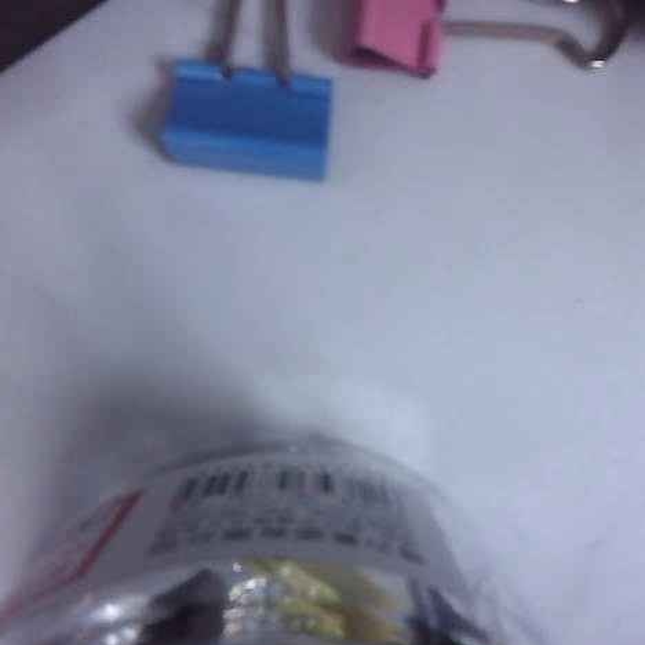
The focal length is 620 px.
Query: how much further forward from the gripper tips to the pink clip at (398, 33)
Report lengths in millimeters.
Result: Depth-wise, along the approach, the pink clip at (398, 33) lies in front of the fingers by 48 mm.
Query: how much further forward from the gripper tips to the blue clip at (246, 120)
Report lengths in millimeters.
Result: Depth-wise, along the approach, the blue clip at (246, 120) lies in front of the fingers by 38 mm.
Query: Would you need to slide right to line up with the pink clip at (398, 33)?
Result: Yes
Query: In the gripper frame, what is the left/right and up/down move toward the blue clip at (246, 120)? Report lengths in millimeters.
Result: To center the blue clip at (246, 120) on the tool axis, the gripper moves 12 mm left and 60 mm up.
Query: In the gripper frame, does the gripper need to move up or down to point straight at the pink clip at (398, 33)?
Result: To aim directly at the pink clip at (398, 33), the end effector must shift, in its own frame, up.
